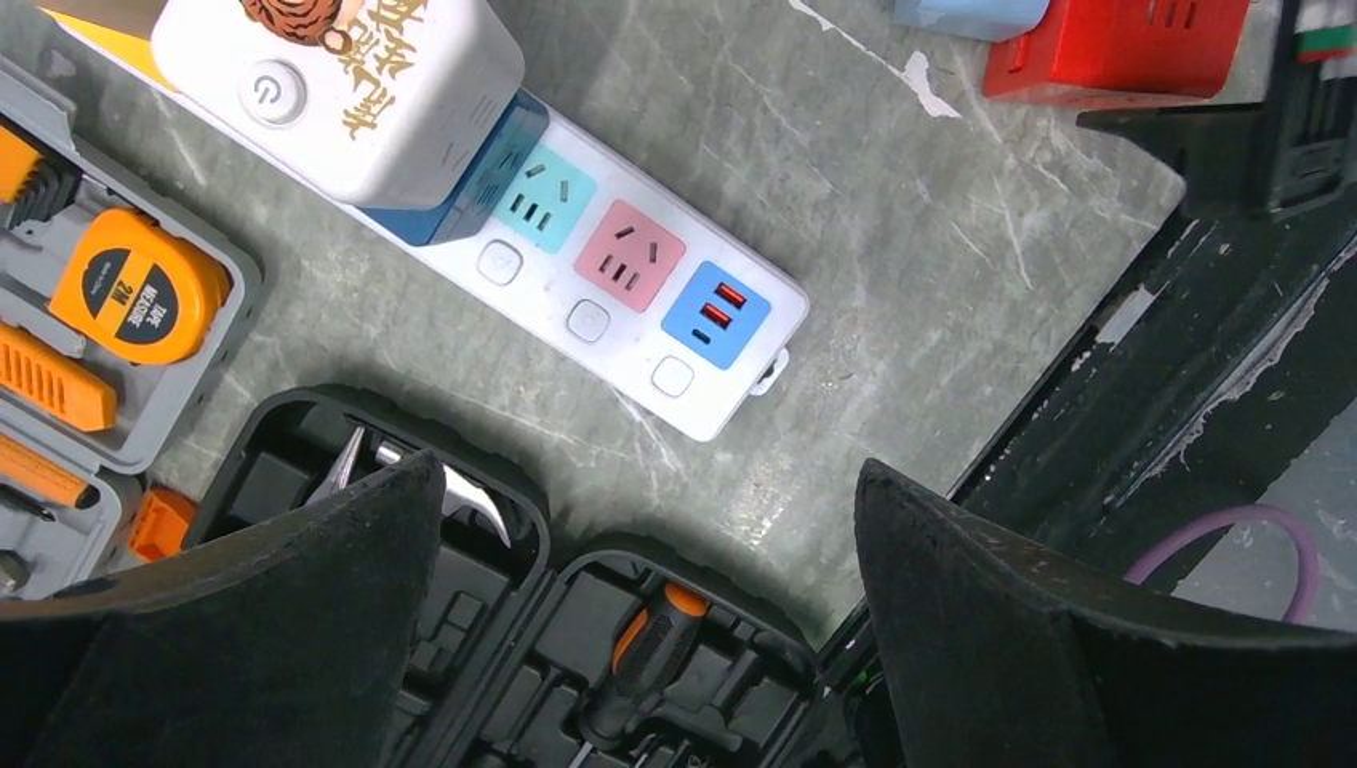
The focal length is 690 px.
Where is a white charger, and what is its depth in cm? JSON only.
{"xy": [365, 87], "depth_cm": 14.9}
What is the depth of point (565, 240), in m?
0.27
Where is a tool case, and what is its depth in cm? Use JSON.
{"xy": [530, 604], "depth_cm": 32.4}
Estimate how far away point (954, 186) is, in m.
0.29
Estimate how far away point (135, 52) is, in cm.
19.7
